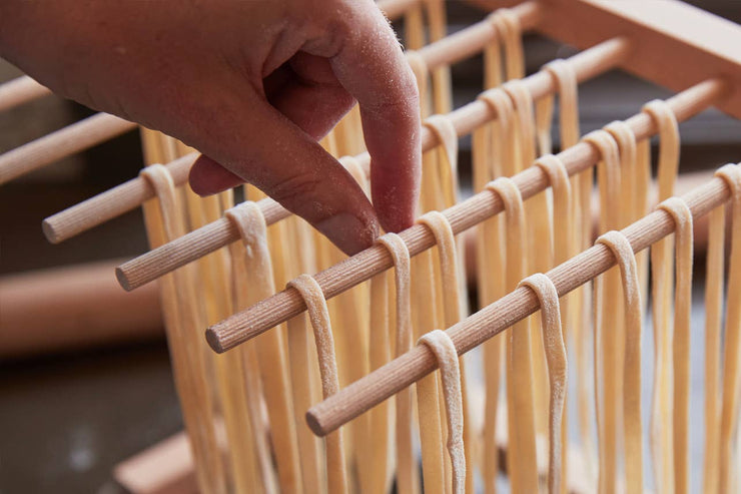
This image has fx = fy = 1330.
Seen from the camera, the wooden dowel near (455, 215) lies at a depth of 0.422m.
